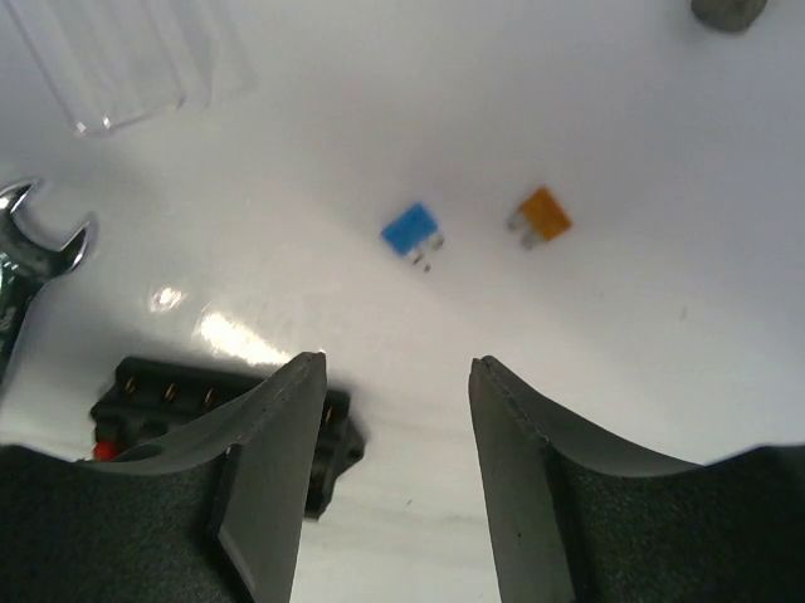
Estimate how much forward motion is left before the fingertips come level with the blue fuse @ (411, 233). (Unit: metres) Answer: 0.058
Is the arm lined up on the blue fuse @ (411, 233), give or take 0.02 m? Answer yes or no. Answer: Yes.
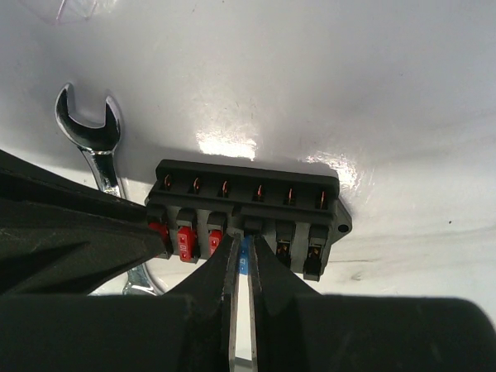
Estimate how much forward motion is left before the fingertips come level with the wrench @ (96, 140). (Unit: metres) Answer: 0.049
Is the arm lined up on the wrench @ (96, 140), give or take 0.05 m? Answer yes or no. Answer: No.
